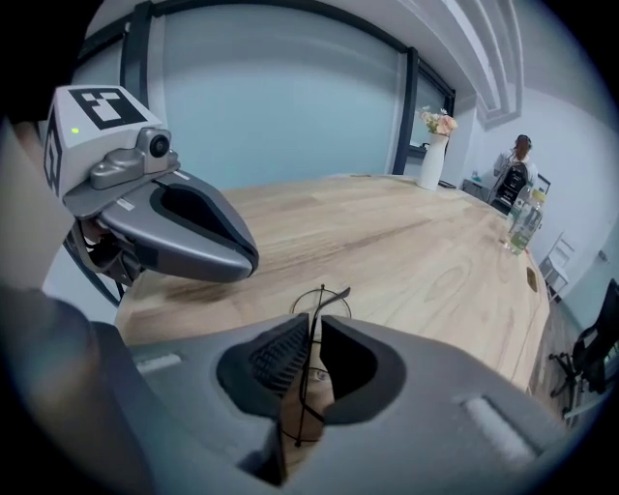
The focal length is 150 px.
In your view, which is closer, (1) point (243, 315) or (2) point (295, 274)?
(1) point (243, 315)

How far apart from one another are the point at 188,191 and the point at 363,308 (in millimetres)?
190

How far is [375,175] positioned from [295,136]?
51.9 cm

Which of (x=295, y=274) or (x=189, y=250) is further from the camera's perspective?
(x=295, y=274)

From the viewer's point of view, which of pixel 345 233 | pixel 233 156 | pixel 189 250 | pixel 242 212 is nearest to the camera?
pixel 189 250

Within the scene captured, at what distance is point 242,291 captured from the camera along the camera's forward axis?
14.8cm

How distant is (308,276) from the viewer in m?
0.17

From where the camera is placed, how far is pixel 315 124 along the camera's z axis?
75.8 cm

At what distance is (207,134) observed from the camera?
21.92 inches

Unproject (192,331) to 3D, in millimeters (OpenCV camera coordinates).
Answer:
(-114, 85, 107)

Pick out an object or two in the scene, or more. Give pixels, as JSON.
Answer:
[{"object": "tall glass wall", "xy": [280, 106]}]

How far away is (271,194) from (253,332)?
390 millimetres

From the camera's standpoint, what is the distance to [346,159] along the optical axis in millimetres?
984

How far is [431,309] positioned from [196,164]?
40.20 inches

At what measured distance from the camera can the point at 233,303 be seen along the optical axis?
137 millimetres

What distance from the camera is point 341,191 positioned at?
16.52 inches

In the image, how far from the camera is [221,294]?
143 millimetres

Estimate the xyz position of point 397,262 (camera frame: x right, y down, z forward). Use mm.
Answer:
(120, 26, 185)
